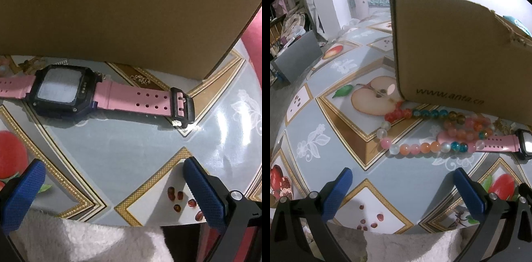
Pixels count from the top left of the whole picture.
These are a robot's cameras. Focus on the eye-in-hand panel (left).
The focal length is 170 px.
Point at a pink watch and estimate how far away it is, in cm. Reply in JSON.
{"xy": [67, 92], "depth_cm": 12.7}
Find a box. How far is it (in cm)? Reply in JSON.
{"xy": [100, 3], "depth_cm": 10.0}
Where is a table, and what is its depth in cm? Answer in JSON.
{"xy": [124, 143], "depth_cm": 13.9}
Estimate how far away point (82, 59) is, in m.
0.17
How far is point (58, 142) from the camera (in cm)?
13.5
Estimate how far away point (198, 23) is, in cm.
9.8
